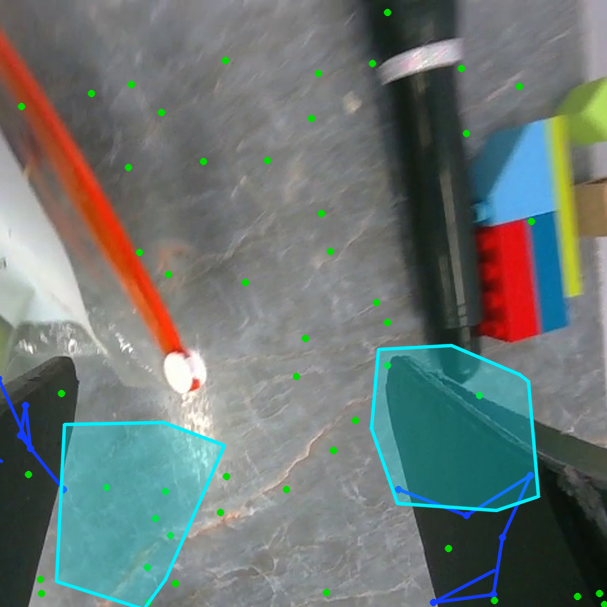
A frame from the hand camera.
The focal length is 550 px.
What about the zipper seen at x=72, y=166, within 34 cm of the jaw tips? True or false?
True.
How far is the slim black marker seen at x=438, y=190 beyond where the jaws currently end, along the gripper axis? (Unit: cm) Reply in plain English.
13.5 cm.
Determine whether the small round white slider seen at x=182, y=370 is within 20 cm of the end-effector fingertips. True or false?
True.
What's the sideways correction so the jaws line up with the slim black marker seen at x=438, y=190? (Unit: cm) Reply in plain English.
10.1 cm to the right or so.
